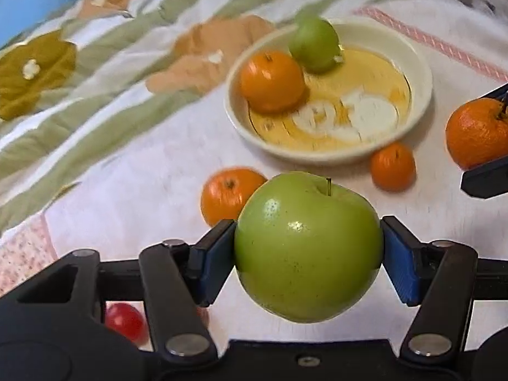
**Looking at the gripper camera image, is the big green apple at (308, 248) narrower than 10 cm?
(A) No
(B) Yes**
(B)

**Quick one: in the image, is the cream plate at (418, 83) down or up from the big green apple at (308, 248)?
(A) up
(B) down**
(A)

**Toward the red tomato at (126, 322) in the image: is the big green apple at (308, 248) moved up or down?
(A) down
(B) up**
(A)

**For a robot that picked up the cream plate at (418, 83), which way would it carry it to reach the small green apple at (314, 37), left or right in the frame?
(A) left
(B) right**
(A)

